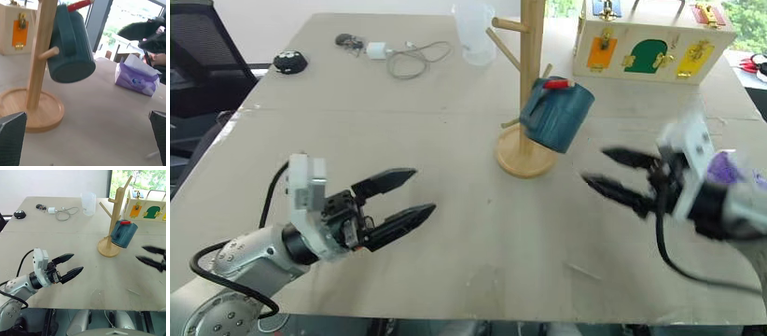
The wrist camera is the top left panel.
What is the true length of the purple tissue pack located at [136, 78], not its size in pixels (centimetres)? 13.3 cm
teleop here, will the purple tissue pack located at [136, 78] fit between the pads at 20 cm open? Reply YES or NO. YES
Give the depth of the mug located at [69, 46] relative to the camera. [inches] 9.1 in
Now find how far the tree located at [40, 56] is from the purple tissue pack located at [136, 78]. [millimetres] 343 mm
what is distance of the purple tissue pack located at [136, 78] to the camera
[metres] 0.505 m
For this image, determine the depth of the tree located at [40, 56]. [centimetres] 25.1 cm
